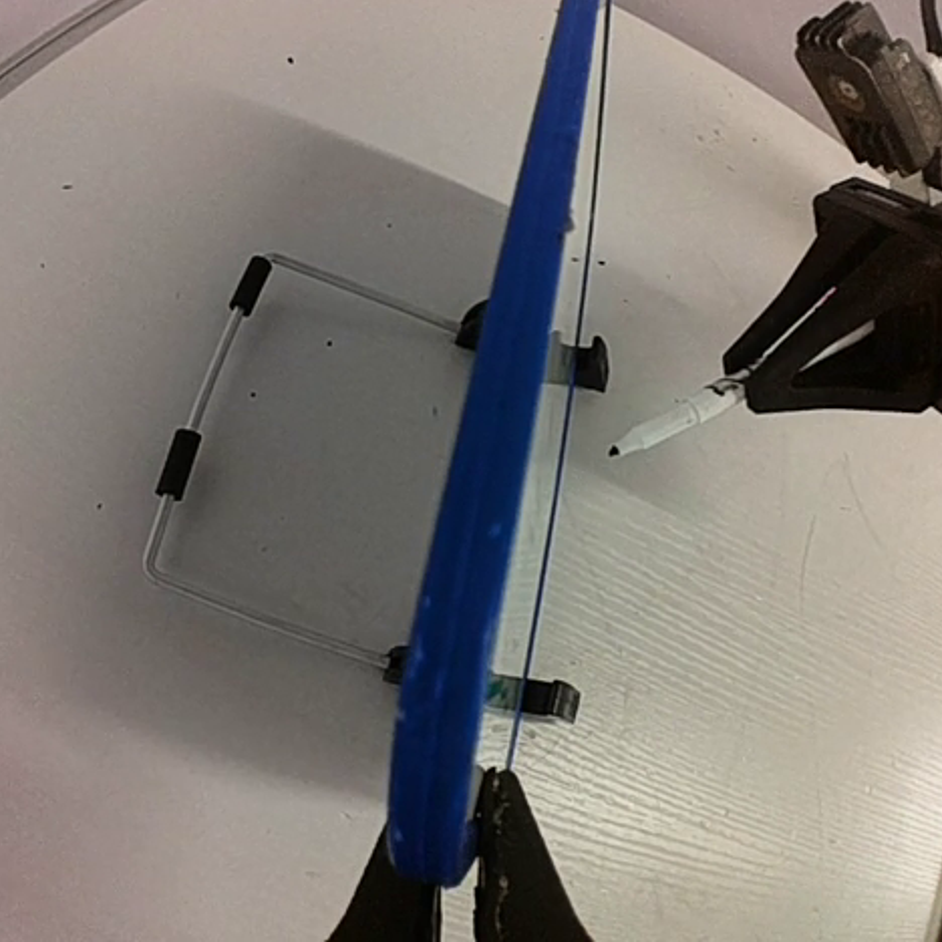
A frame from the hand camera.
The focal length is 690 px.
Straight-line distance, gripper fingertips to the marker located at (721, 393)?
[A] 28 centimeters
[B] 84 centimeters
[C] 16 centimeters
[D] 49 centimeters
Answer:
[C]
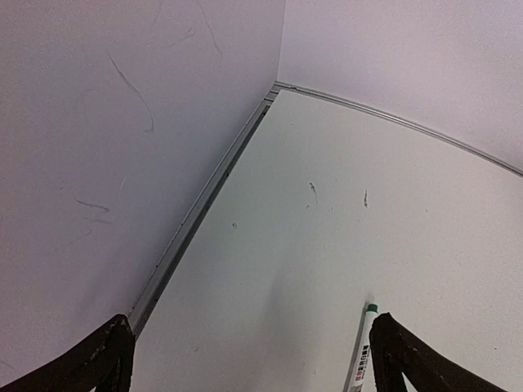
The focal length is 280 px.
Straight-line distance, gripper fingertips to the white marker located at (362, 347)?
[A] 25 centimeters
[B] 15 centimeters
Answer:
[B]
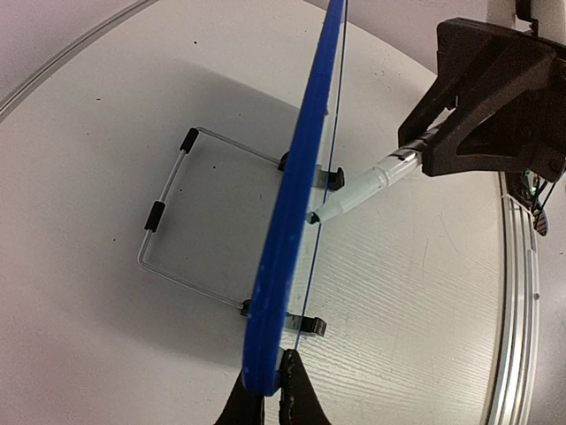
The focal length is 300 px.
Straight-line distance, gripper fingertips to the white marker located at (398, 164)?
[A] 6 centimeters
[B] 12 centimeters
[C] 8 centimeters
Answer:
[C]
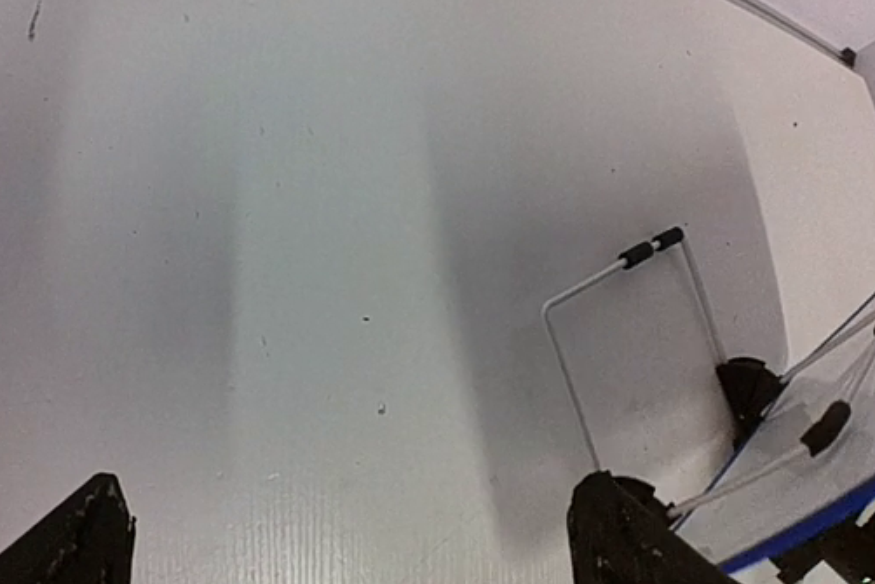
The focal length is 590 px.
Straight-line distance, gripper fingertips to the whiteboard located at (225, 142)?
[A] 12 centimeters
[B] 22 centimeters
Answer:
[B]
